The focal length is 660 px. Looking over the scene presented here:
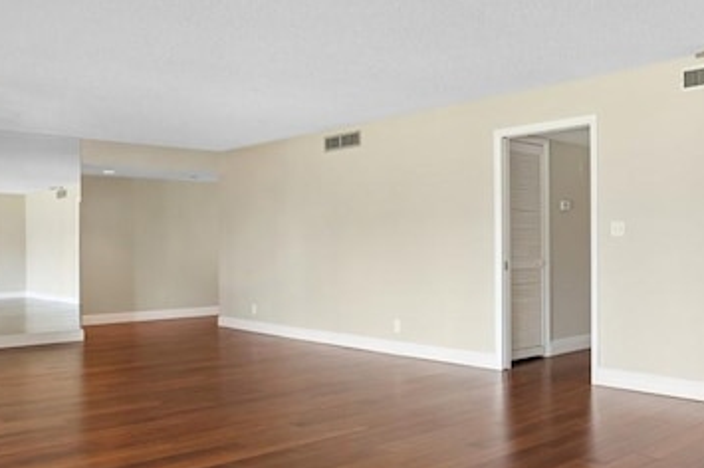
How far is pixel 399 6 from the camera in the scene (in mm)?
3864

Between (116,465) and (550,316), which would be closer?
(116,465)

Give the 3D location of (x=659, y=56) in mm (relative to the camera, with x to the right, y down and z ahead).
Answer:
(2234, -1295, 4590)

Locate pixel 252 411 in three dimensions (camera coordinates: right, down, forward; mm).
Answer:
(-669, 1238, 4760)

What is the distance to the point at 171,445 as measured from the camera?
4.00 metres

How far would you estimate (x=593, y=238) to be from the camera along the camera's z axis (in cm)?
523

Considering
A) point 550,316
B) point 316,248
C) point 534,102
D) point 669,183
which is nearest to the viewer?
point 669,183

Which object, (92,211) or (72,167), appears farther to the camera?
(92,211)

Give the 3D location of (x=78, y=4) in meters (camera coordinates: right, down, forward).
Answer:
(-1.51, -1.29, 4.04)

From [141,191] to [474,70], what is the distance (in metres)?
7.48

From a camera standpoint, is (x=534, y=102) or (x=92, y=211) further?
(x=92, y=211)

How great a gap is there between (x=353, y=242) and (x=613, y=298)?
3275 millimetres

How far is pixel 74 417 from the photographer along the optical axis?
478 centimetres

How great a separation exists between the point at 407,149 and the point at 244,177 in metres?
3.31

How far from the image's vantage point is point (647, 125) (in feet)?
15.9

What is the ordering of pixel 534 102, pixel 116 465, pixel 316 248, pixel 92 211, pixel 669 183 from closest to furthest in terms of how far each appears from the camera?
pixel 116 465
pixel 669 183
pixel 534 102
pixel 316 248
pixel 92 211

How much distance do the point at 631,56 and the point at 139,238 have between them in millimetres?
8546

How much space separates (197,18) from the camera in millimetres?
4210

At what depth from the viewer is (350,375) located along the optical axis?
5932 mm

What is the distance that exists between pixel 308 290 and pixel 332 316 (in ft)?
1.84

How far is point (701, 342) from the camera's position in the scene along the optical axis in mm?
4504

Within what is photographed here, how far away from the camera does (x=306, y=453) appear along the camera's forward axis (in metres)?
3.72

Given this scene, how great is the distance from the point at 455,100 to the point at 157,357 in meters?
4.12
